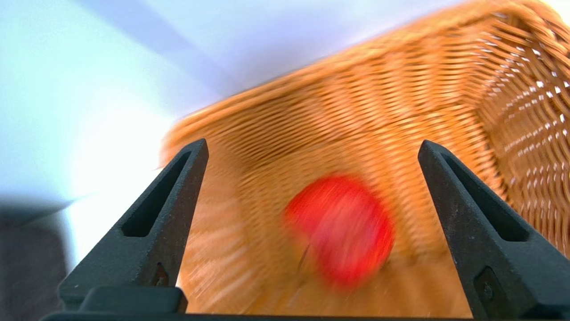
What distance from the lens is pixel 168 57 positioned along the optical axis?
0.616 feet

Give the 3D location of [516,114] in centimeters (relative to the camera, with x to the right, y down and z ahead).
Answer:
(17.0, -3.5, 21.3)

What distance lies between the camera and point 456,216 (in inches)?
3.60

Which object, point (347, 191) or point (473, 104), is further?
point (473, 104)

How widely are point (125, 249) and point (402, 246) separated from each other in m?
0.236

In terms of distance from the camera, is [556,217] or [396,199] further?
[396,199]

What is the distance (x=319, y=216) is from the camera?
208 mm

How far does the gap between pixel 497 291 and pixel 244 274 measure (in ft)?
0.751

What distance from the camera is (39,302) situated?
31.3cm

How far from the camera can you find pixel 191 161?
0.104m

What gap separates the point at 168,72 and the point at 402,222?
0.225 meters

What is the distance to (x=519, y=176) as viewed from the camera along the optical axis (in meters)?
0.222

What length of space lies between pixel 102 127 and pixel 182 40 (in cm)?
13.1

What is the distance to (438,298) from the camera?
19.3cm

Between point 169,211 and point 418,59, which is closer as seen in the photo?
point 169,211

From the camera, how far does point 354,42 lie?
0.715 ft

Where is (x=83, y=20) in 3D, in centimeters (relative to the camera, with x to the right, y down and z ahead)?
(-10.6, -7.4, 14.9)

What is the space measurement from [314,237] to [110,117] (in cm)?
19.4

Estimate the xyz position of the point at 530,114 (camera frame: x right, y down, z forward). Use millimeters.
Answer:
(171, -33, 201)

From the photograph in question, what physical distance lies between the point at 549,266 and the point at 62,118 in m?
0.296

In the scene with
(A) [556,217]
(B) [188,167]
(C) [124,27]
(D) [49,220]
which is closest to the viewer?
(B) [188,167]

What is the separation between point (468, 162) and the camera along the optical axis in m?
0.247

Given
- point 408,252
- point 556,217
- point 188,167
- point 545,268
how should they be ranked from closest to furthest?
point 545,268 < point 188,167 < point 556,217 < point 408,252
